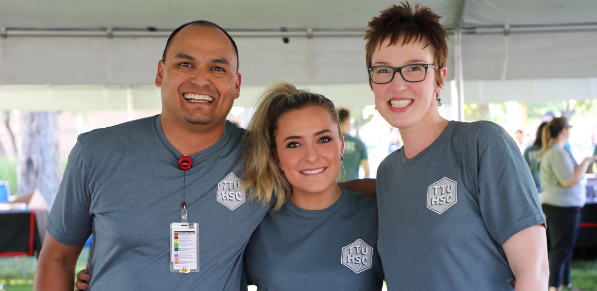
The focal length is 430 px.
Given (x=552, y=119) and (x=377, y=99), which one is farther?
(x=552, y=119)

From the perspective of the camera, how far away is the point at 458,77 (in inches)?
140

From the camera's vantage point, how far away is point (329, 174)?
1797mm

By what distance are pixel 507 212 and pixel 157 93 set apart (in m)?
5.26

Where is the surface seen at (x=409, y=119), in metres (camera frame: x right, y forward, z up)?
(0.38, 1.46, 0.09)

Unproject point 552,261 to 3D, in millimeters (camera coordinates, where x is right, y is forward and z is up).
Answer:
(2646, 4445, -1207)

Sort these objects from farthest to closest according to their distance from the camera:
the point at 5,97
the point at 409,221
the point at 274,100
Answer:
the point at 5,97 → the point at 274,100 → the point at 409,221

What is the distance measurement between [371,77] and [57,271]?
154cm

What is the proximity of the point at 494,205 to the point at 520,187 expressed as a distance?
9 cm

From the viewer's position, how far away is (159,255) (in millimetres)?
1617

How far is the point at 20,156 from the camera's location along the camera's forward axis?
9328mm

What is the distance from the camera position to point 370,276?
172cm

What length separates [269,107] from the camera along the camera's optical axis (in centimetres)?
204

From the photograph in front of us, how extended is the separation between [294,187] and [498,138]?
37.3 inches

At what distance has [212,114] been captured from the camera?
68.2 inches

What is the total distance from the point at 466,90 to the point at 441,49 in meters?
4.13

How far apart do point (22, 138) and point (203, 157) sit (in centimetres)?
920

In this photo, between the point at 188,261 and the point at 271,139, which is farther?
the point at 271,139

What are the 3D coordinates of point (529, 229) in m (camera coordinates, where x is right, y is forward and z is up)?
(0.66, 1.21, -0.24)

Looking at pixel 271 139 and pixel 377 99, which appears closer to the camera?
pixel 377 99

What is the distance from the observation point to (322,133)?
183 cm

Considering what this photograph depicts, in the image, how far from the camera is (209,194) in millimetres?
1697

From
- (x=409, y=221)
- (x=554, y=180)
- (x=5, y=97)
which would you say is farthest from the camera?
(x=5, y=97)
